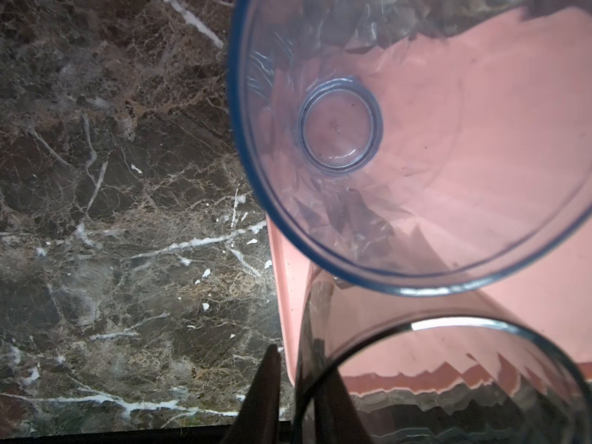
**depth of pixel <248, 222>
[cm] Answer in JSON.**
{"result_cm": 20.5}

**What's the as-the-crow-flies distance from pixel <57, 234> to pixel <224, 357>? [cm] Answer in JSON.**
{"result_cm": 17.6}

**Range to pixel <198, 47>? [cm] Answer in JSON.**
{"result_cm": 17.1}

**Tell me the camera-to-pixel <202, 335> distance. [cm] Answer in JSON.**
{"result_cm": 23.5}

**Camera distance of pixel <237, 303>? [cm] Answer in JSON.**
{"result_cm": 22.5}

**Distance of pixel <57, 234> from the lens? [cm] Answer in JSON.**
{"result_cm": 21.0}

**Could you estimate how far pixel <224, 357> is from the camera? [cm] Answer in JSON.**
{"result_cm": 24.1}

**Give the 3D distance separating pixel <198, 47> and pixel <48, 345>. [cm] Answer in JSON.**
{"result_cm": 29.0}

